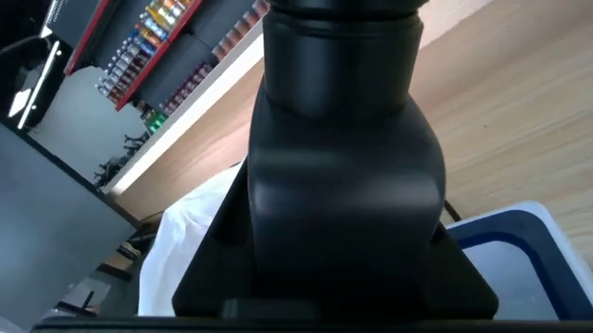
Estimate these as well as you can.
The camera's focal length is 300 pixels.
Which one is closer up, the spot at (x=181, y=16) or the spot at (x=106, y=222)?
spot at (x=106, y=222)
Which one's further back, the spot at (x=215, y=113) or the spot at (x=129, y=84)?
spot at (x=129, y=84)
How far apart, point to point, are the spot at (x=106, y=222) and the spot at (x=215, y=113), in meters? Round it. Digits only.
0.28
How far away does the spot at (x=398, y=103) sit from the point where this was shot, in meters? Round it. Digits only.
0.06
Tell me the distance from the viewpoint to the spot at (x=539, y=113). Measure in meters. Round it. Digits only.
0.25
